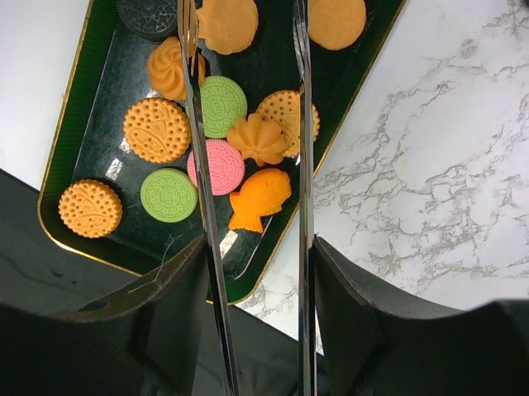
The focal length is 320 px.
If the round orange cookie at (154, 123) were slid left in the camera's view with the gripper held still, would the two get closer?
No
Gripper's leading side when heading for the round orange cookie at (154, 123), camera view: left or right?
Left
